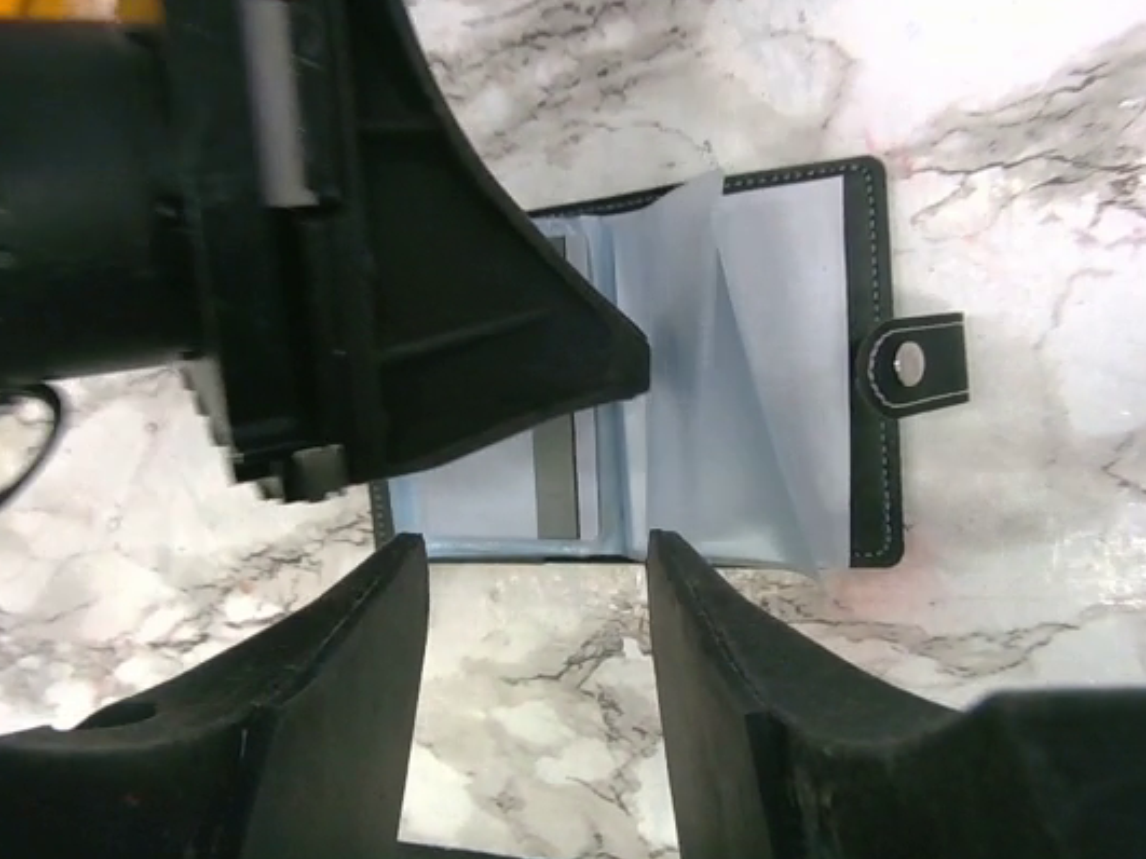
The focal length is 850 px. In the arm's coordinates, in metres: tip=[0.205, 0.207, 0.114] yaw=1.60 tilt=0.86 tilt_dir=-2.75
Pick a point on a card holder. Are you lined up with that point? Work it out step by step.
Card holder: at (758, 450)
Where the gripper would land if lowered vertically: (674, 488)
Error right in the picture ≈ 0.023 m
Error up in the picture ≈ 0.011 m
Picture right, in the arm's axes = (cos(yaw), sin(yaw)) = (cos(1.60), sin(1.60)) = (-0.029, 1.000)
Picture up, in the arm's axes = (-sin(yaw), cos(yaw)) = (-1.000, -0.029)
Move = error right × picture right + error up × picture up = 0.023 × (-0.029, 1.000) + 0.011 × (-1.000, -0.029) = (-0.012, 0.023) m
Goal = tip + move = (0.205, 0.207) + (-0.012, 0.023) = (0.193, 0.230) m
Length of the move = √((-0.012)² + 0.023²) = 0.026 m
Lined up (within 0.02 m)? 0.026 ≥ 0.02, so no
